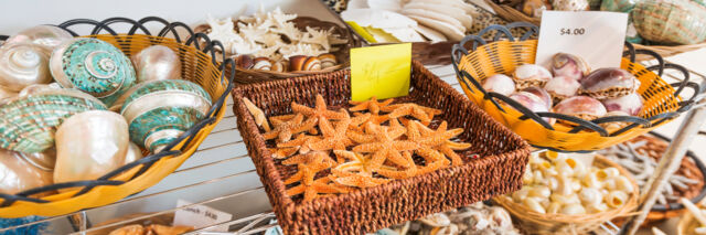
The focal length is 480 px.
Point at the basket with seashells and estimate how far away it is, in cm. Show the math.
Location: (567, 94)
Opposite edges: (457, 76), (686, 109)
Apparent size = sqrt((686 - 457)^2 + (109 - 76)^2) = 231 px
Actual size: about 25.3 cm
Distance = focal length * actual size / apparent size = 480 * 25.3 / 231 = 52.6 cm
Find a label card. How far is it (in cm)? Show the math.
Location: (583, 36)
Opposite edges: (539, 36), (624, 36)
Apparent size = 624 - 539 = 85 px
Actual size: about 10.4 cm
Distance = focal length * actual size / apparent size = 480 * 10.4 / 85 = 58.7 cm
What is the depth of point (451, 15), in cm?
69.5
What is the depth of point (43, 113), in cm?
37.0
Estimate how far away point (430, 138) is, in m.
0.464
